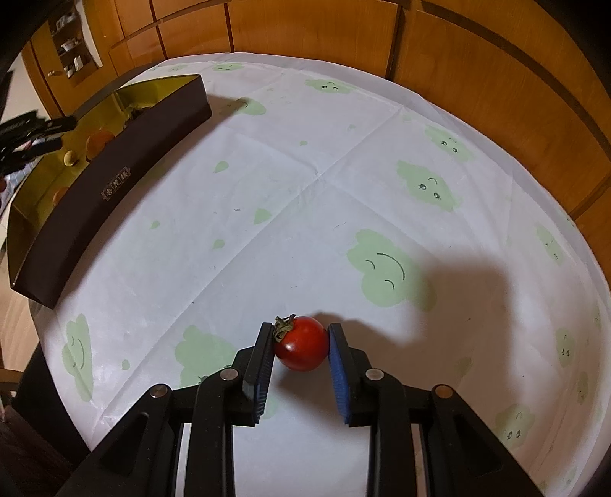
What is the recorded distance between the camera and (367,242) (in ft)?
0.502

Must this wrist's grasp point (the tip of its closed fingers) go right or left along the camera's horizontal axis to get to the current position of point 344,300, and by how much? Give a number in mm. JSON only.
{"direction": "right", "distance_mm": 25}

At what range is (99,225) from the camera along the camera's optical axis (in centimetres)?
15.3

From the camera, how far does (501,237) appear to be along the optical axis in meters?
0.158

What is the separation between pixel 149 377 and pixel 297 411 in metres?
0.094

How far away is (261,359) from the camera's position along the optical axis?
3.50 inches

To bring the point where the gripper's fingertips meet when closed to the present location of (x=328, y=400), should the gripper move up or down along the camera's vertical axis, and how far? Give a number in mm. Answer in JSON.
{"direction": "down", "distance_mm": 37}

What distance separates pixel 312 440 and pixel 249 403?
6.6 cm

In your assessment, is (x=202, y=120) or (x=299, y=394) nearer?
(x=299, y=394)

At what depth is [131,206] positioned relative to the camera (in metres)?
0.163

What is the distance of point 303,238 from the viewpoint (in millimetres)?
153

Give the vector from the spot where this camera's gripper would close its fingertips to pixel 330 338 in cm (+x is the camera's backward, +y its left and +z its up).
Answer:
(1.6, -1.4, 0.1)

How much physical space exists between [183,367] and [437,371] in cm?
15.7

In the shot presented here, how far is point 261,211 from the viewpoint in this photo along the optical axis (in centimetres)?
16.0

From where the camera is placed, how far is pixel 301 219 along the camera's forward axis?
158mm

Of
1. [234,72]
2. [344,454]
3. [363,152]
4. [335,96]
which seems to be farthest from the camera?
[234,72]

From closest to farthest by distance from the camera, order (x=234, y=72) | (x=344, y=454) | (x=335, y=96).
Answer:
1. (x=344, y=454)
2. (x=335, y=96)
3. (x=234, y=72)

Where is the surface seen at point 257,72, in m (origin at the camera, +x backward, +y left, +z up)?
(-0.267, 0.067, 0.302)

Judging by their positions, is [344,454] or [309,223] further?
[309,223]

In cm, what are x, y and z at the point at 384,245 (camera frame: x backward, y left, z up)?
(-15.3, -5.7, 1.5)

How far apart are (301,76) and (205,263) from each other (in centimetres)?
29.6

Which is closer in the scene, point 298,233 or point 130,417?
point 130,417

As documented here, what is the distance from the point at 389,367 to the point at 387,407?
6.8 centimetres

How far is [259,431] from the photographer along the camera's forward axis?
0.106m

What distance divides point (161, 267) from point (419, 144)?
0.260m

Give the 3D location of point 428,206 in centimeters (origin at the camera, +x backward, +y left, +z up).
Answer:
(-16.7, -10.5, 4.9)

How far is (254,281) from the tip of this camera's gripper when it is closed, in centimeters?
4.2
